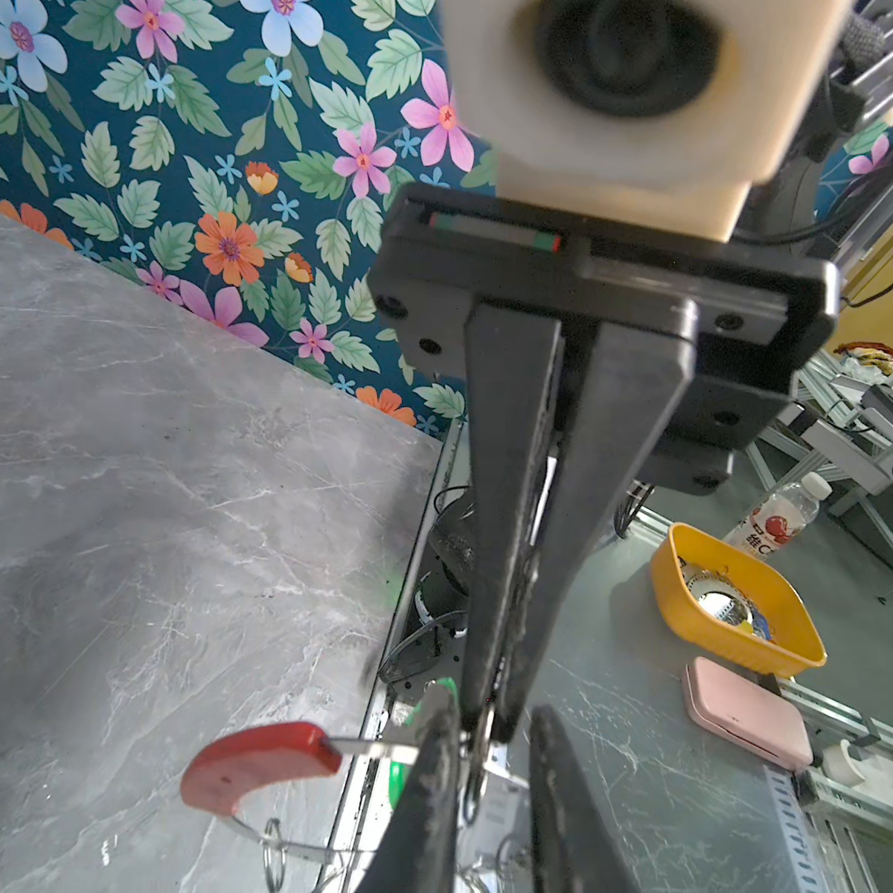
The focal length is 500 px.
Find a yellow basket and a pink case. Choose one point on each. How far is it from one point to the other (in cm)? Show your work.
Yellow basket: pixel (792, 653), depth ≈ 63.9 cm
Pink case: pixel (733, 708), depth ≈ 57.5 cm
Difference in the image plane ≈ 11.2 cm
Depth difference = 63.9 - 57.5 = 6.4 cm
Total distance = sqrt(difference in the image plane^2 + depth difference^2) = sqrt(11.2^2 + 6.4^2) = 12.9 cm
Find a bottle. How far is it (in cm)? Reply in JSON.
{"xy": [778, 519], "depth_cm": 78.5}
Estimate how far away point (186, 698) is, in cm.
35.8
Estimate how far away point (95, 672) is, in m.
0.343
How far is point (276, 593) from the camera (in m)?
0.442
